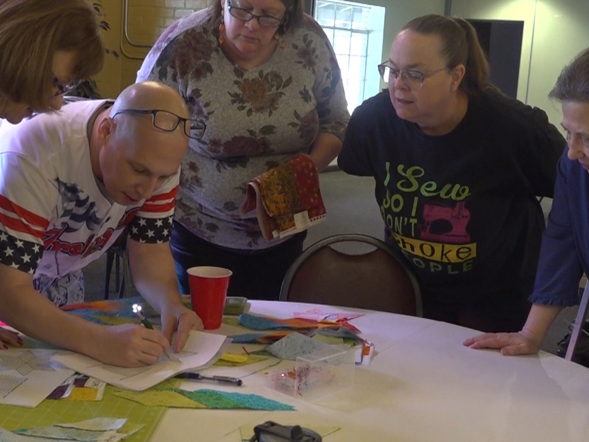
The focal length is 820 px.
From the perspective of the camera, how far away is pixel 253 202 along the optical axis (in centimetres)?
232

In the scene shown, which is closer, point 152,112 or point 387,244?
point 152,112

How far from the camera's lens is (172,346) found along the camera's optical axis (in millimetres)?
1667

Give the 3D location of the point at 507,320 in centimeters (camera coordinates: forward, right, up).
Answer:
(229, 58, -27)

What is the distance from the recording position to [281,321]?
1.89 m

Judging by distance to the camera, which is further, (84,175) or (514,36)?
(514,36)

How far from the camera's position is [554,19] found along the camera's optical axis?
30.1ft

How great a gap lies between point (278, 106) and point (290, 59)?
5.8 inches

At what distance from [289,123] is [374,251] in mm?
441

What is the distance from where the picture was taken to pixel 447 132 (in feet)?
7.35

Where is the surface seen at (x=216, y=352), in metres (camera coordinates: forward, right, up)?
(1.65, -0.16, -0.26)

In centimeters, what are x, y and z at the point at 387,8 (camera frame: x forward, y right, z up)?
(1024, 114, 262)

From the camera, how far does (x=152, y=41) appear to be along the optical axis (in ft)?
24.3

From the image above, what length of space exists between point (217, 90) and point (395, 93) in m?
0.51

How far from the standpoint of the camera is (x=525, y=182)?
87.1 inches

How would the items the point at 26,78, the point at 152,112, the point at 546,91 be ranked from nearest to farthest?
1. the point at 26,78
2. the point at 152,112
3. the point at 546,91

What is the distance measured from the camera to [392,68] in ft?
7.11

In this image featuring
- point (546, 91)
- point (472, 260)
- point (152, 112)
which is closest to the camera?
point (152, 112)

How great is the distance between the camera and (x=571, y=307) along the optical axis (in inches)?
80.1

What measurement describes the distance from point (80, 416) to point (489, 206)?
4.22ft

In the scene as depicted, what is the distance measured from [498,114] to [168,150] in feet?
3.24

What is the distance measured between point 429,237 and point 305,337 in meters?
0.64
